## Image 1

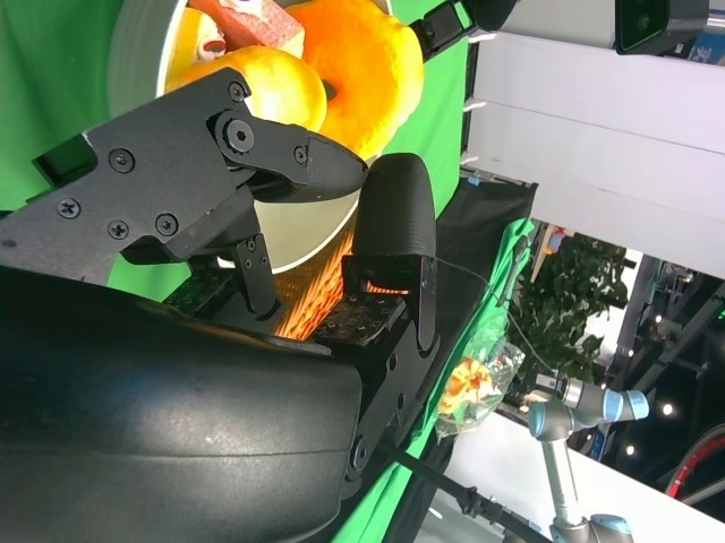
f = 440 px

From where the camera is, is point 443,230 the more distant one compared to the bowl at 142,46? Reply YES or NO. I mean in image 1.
YES

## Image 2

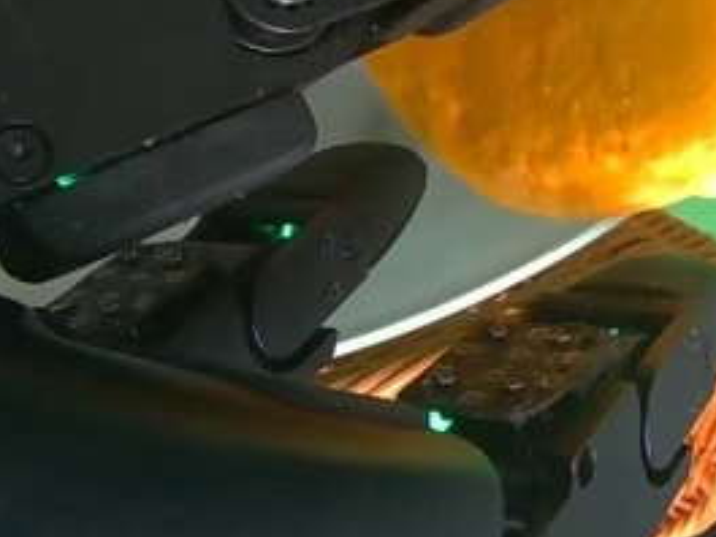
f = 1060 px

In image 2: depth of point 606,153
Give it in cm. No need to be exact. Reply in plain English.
I'd estimate 14 cm.

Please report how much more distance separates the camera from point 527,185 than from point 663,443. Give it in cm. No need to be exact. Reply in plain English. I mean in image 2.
My estimate is 4 cm.

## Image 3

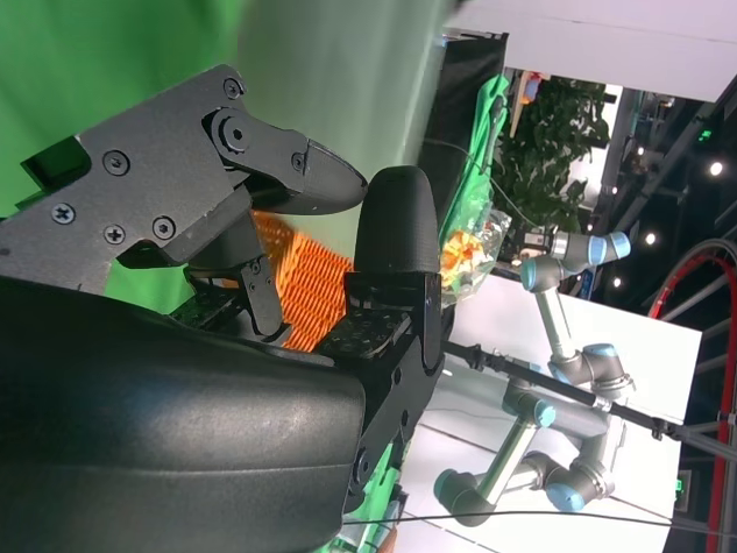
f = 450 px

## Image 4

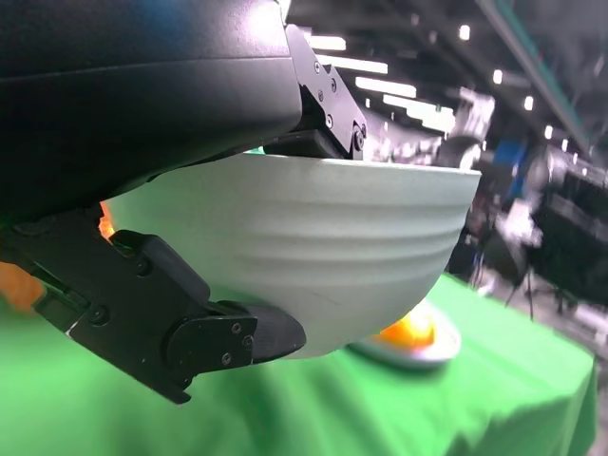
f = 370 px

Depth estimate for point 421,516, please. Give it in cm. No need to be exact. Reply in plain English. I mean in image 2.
Its depth is about 8 cm.

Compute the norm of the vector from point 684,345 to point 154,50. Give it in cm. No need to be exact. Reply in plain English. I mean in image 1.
Roughly 715 cm in a straight line.

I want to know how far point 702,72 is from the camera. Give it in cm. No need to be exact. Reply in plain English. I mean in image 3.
Point 702,72 sits about 216 cm away.

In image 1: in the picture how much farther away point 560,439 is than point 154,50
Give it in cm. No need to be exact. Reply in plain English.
131 cm.

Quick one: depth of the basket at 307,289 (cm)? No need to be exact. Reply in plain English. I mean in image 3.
Close to 55 cm.

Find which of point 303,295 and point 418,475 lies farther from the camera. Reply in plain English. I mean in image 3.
Point 418,475 is the farther one.

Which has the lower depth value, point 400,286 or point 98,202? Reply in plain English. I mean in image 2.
Point 98,202.

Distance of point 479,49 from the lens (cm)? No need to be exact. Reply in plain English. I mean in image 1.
That's 208 cm.

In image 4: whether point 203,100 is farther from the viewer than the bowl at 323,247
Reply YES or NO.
NO

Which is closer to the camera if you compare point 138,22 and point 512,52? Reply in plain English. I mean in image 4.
That's point 138,22.

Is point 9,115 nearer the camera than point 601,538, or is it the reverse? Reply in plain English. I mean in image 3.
Closer: point 9,115

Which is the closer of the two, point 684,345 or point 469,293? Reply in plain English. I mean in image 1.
Point 469,293 is closer.

